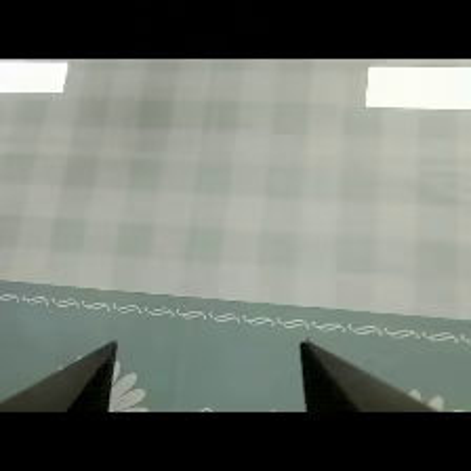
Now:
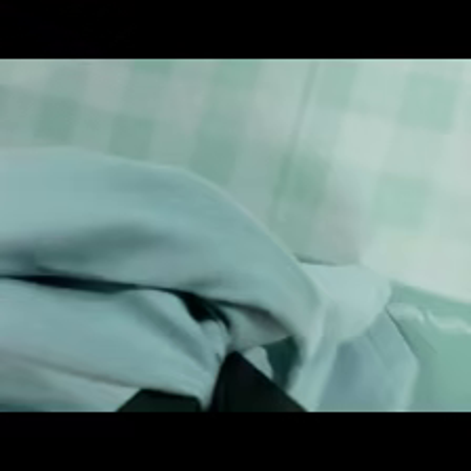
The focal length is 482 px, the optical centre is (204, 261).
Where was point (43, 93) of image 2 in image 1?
out of view
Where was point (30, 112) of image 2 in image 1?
out of view
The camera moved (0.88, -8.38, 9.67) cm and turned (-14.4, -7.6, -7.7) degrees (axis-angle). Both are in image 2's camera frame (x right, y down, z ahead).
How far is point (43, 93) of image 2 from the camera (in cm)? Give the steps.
Same point in image 1: out of view, so can't triangulate
Depth: about 47.0 cm
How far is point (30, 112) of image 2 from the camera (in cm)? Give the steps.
Same point in image 1: out of view, so can't triangulate
Depth: about 46.9 cm
